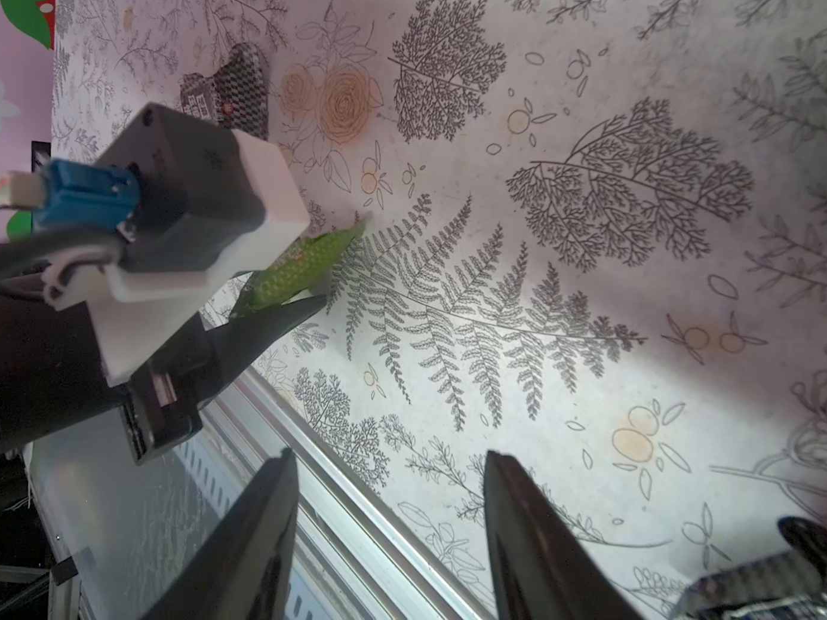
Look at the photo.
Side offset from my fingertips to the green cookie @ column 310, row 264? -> Left 1.6 in
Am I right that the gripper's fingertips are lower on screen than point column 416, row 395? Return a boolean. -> True
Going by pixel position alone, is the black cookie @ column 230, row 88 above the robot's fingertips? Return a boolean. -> True
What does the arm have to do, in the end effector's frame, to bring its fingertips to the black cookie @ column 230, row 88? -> Left 4.1 in, up 2.4 in, forward 8.4 in
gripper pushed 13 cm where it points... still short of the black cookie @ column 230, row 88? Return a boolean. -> True
